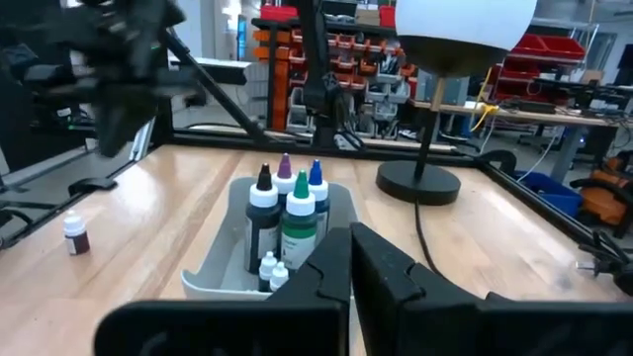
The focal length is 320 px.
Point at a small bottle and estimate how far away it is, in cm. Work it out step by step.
Pixel: (262, 208)
Edges: (247, 218), (278, 219)
Apparent span = sqrt((278 - 247)**2 + (219 - 218)**2) = 31 px
Physical span ~ 3.1 cm
Depth = focal length * physical span / apparent span = 320 * 3.1 / 31 = 32.0 cm
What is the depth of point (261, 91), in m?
2.70
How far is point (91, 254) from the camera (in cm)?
35.0
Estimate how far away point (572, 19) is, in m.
4.21
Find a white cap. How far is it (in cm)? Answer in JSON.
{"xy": [73, 222], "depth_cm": 33.9}
